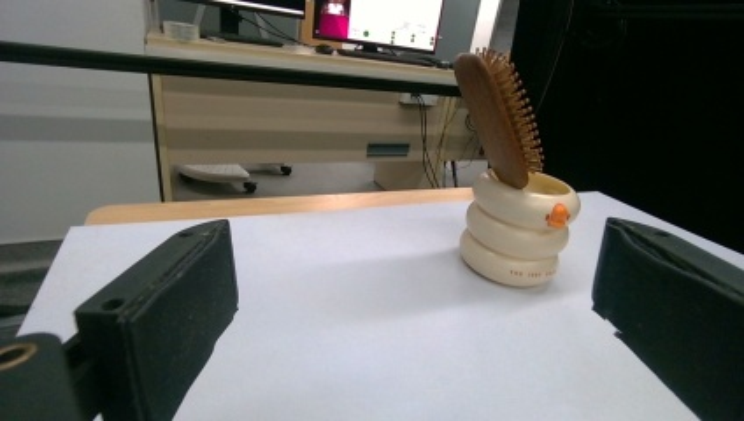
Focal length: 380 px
1. 7 centimetres wide hole, the bristled brush pass or not
Return JSON.
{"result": true}
2. Estimate, in the real 3D scene, the distance from the bristled brush at 493,95 to the keyboard at 404,60. Answer in centimeters. Return JSON.
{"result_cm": 150.3}
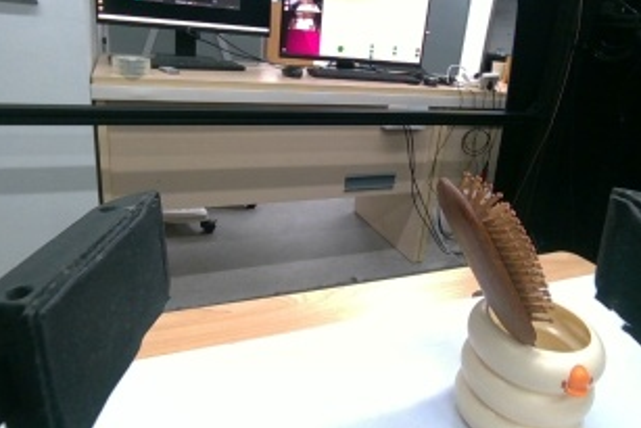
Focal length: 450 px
3. Estimate, in the real 3D scene, the distance from the bristled brush at 495,245 to the keyboard at 222,67. Answer in centimeters. Return JSON.
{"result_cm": 143.5}
